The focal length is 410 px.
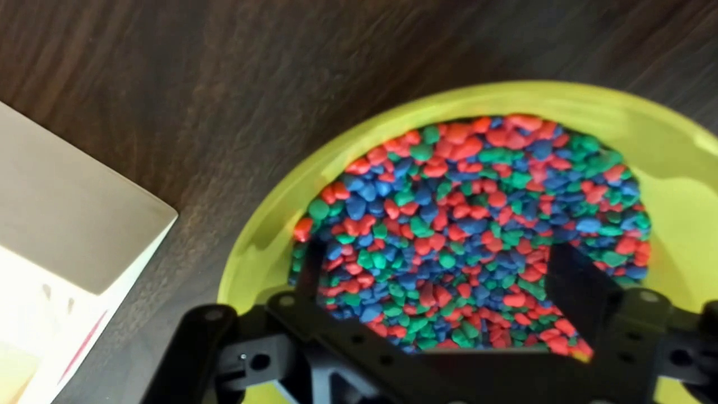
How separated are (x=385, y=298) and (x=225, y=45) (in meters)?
0.118

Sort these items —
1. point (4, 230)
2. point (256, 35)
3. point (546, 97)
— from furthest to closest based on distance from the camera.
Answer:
point (256, 35), point (4, 230), point (546, 97)

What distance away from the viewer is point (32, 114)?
17.1cm

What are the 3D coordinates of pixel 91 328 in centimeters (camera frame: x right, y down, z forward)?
(-11.1, 5.1, 16.9)

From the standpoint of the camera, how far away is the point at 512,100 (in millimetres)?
108

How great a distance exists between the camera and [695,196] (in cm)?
11.7

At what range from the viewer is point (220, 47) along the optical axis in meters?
0.159

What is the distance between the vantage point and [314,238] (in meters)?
0.153

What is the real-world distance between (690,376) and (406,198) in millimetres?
95

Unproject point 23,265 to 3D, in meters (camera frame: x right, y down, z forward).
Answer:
(-0.104, 0.019, 0.126)

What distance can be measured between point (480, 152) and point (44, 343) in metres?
0.248

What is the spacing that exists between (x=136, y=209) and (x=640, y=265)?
199 mm

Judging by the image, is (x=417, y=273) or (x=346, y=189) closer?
(x=346, y=189)

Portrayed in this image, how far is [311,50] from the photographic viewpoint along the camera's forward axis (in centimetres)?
15.9

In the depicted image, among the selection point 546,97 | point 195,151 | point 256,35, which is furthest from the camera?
point 195,151

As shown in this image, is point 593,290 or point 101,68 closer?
point 593,290

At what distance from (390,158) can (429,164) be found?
13mm

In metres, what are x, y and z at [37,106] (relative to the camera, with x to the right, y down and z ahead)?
(-0.134, -0.041, 0.170)

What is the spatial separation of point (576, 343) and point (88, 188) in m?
0.214

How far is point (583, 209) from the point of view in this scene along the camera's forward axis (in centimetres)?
14.2

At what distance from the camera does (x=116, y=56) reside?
161 millimetres

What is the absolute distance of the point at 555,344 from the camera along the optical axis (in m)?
0.180
